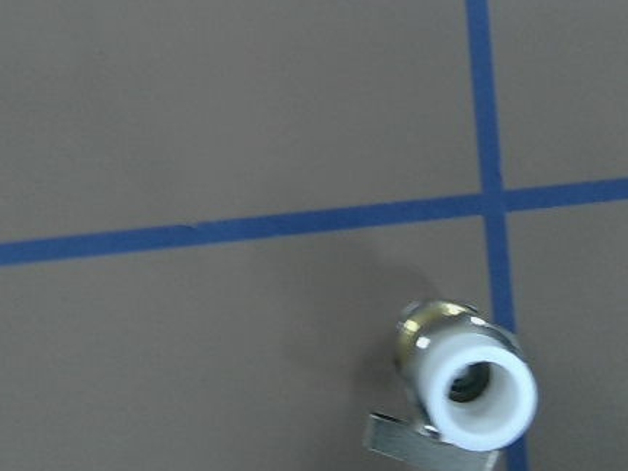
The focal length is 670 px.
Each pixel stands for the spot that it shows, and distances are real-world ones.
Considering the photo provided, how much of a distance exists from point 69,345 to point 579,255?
0.762 feet

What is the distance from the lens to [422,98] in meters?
0.301

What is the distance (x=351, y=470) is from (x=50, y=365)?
14.1 centimetres

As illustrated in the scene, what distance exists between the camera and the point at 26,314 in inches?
12.03

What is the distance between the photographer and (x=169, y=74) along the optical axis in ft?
0.987

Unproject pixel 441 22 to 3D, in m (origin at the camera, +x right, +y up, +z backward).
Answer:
(0.058, 0.097, -0.300)

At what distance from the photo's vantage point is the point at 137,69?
0.987 feet

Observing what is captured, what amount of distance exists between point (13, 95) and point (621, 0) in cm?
27.7

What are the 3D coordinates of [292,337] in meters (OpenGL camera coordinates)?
(-0.009, -0.046, -0.305)

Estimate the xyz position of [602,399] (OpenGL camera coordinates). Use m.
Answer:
(0.133, -0.076, -0.307)

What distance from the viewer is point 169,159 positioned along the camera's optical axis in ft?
0.992

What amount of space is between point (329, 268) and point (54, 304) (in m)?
0.121

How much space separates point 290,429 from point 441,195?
12.5 cm

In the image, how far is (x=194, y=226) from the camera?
30.4 cm

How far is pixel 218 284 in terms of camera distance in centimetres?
30.5

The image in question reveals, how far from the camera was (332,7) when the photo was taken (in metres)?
0.300

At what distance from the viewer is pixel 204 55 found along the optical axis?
0.301 meters

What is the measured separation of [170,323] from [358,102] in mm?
129
